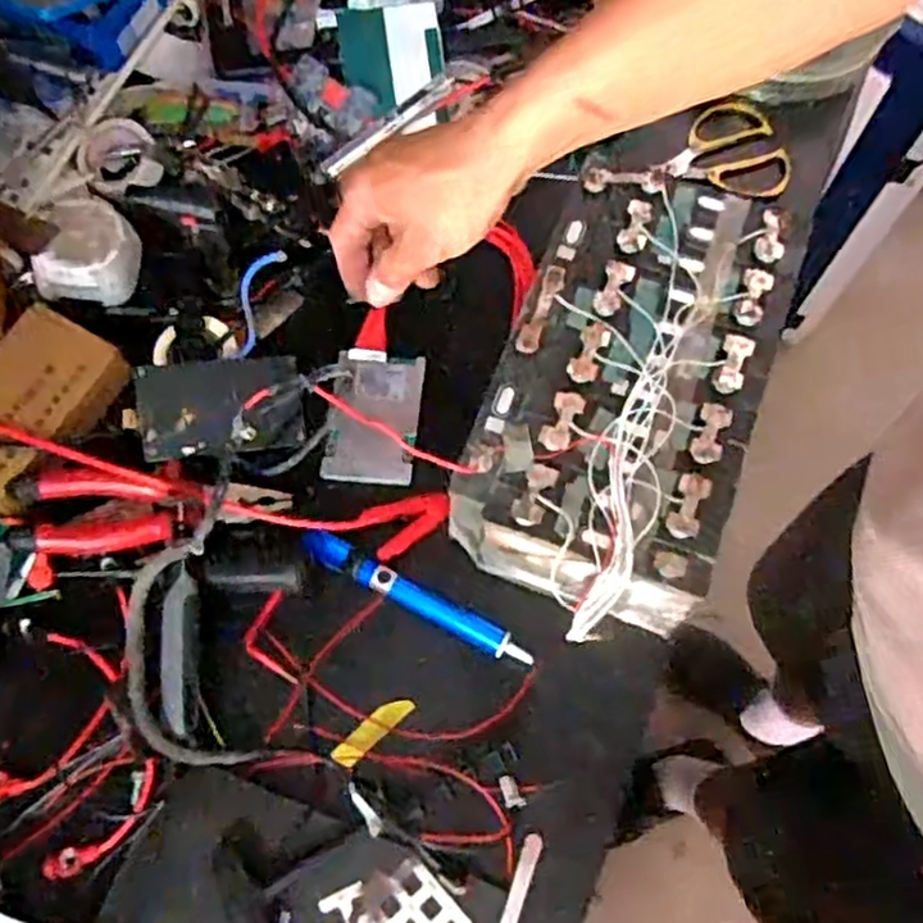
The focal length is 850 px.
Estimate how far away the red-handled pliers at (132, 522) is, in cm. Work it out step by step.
Edges: (16, 484), (290, 507)
True span parallel to the image plane ≈ 20.1 cm
Span in the image = √((290 - 16)² + (507 - 484)²) = 275 px
Depth = focal length × true span / span in the image = 850 × 20.1 / 275 = 62.1 cm
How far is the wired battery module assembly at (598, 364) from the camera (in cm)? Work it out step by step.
Edges: (721, 163), (545, 593)
True span parallel to the image plane ≈ 34.3 cm
Span in the image = √((721 - 545)² + (593 - 163)²) = 465 px
Depth = focal length × true span / span in the image = 850 × 34.3 / 465 = 62.7 cm
